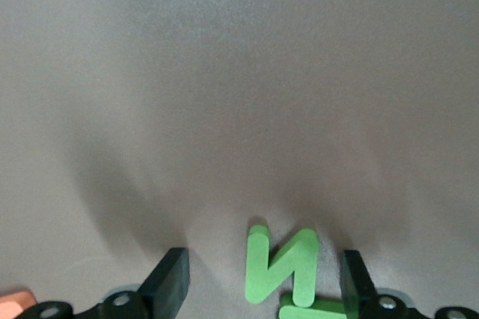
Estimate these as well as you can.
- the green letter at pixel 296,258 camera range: 0.144 m
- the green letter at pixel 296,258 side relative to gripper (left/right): Right
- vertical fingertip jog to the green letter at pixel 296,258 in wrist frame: 0.015 m up
